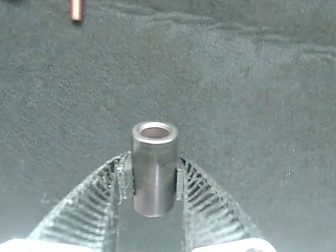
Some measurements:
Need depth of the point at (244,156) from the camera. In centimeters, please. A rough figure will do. About 24 cm.
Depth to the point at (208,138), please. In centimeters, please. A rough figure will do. The depth is 24 cm.
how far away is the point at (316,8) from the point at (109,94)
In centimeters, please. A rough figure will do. approx 18 cm
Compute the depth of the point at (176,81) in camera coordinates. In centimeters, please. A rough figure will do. I'd estimate 24 cm.
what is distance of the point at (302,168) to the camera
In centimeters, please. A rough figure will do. About 24 cm.
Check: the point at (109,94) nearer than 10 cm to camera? no
